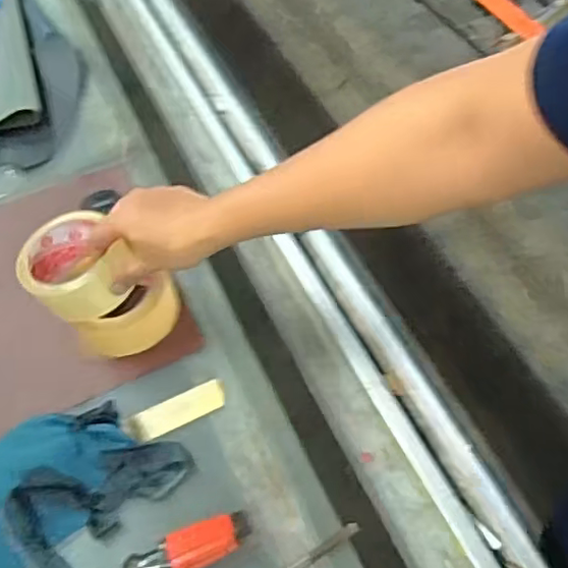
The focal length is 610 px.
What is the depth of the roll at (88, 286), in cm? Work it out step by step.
Edges: (51, 219), (85, 322)
Actual size ≈ 10.4 cm
Apparent size = √((85 - 51)² + (322 - 219)²) = 108 px
Distance from the camera = focal length · actual size / apparent size = 610 · 10.4 / 108 = 58.7 cm
